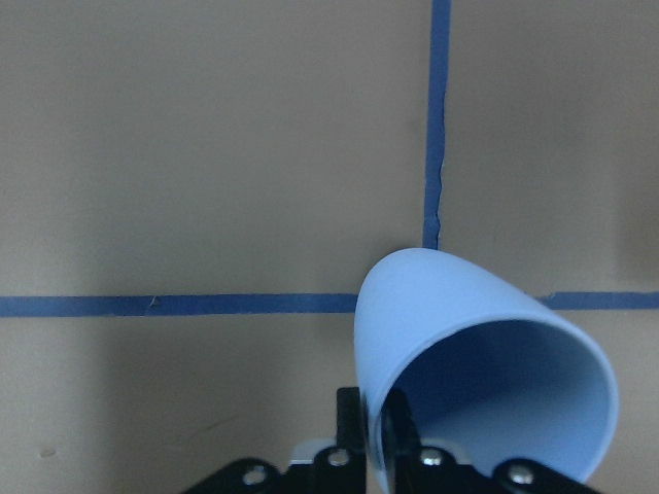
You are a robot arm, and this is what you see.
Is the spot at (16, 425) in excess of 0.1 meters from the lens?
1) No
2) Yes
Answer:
2
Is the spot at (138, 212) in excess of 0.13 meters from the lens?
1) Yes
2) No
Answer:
1
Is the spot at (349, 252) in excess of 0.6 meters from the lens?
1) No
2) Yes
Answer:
1
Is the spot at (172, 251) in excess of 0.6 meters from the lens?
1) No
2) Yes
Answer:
1
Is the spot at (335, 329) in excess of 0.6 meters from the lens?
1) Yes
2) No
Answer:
2
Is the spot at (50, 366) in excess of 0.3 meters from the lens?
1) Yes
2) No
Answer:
2
